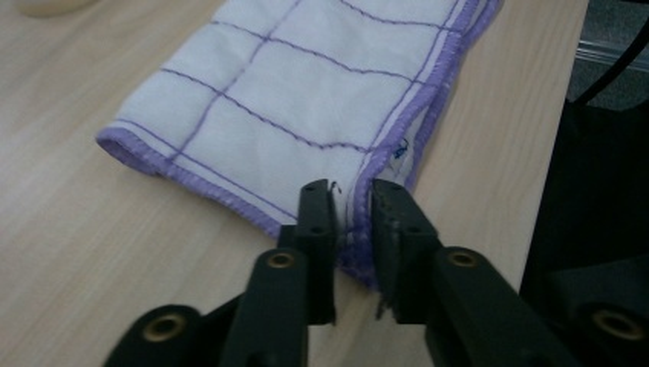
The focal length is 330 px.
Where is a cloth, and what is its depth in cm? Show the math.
Pixel: (296, 97)
Edge pixels: (193, 34), (428, 140)
Size in the image = sqrt((428 - 193)^2 + (140 - 34)^2) = 258 px
Physical size: about 12.9 cm
Distance from the camera = focal length * physical size / size in the image = 330 * 12.9 / 258 = 16.5 cm
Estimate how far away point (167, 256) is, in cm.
13.3
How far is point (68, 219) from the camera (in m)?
0.146
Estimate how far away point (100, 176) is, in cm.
15.6
